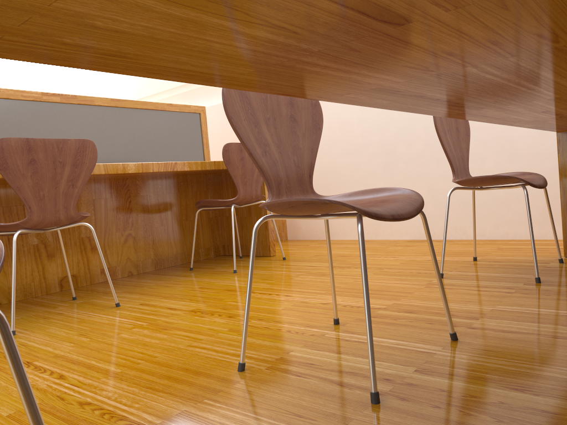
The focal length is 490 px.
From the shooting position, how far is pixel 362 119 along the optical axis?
11.2ft

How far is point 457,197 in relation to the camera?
3.06 meters

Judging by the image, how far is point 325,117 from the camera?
11.9 feet

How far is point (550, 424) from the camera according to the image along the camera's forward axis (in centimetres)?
80

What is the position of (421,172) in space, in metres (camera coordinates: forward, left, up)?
(3.19, -0.90, 0.26)

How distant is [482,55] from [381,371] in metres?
0.74

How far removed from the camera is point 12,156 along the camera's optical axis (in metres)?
1.72

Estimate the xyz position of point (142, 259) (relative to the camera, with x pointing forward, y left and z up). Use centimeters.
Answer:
(287, 83, -27)

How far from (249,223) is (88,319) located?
1459mm

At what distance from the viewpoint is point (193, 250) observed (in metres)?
2.81

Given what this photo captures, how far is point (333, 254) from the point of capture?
2.91 meters

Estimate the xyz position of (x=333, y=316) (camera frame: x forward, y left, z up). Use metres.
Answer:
(1.57, -0.16, -0.33)

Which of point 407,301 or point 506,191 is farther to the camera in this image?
point 506,191

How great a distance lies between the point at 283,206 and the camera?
1.06 meters

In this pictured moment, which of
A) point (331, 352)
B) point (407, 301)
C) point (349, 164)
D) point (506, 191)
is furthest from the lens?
point (349, 164)

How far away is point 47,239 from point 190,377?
1639mm

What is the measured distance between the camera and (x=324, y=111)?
3623 mm

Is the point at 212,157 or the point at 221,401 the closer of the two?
the point at 221,401

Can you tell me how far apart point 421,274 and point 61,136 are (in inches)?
76.4

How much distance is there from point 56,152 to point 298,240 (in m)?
2.28

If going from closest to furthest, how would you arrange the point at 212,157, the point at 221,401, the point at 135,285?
the point at 221,401, the point at 135,285, the point at 212,157

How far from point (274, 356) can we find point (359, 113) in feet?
8.20

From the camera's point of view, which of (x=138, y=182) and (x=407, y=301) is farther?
(x=138, y=182)
